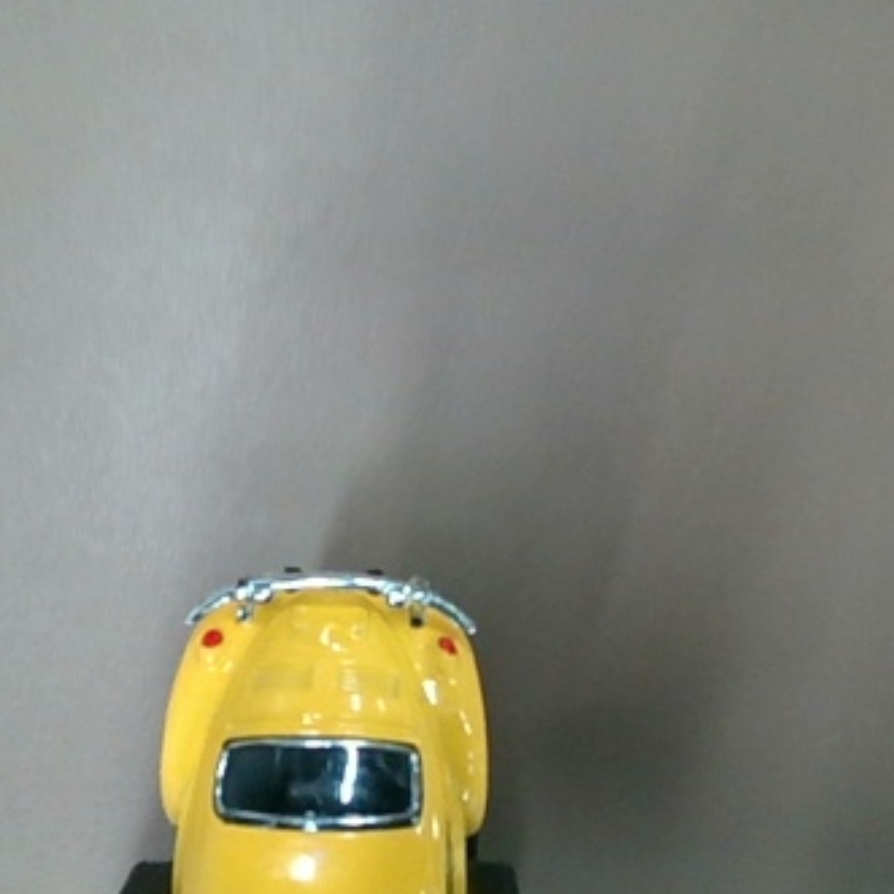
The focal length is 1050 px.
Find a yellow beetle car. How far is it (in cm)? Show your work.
Pixel: (328, 711)
Edges: (174, 868), (465, 868)
Apparent size = 465 - 174 = 291 px
Physical size ≈ 3.9 cm
Depth = focal length · physical size / apparent size = 1050 · 3.9 / 291 = 14.1 cm
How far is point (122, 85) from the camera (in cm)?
23.2
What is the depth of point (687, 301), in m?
0.244
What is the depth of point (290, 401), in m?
0.240
